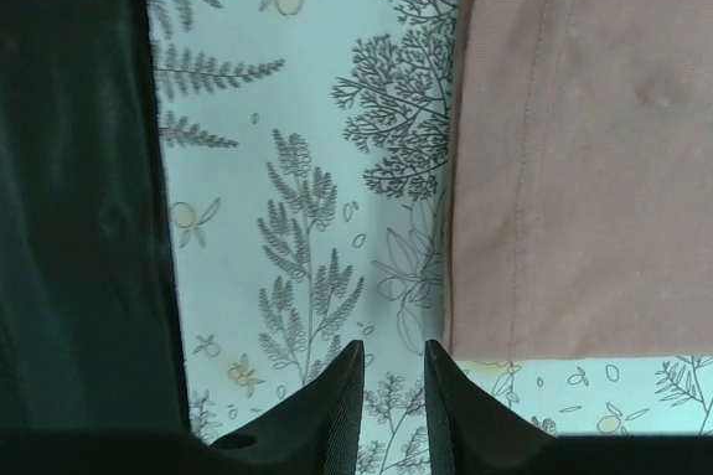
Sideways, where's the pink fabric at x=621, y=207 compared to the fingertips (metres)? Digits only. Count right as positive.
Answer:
0.074
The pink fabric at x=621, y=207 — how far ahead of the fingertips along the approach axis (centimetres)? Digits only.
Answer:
3.9
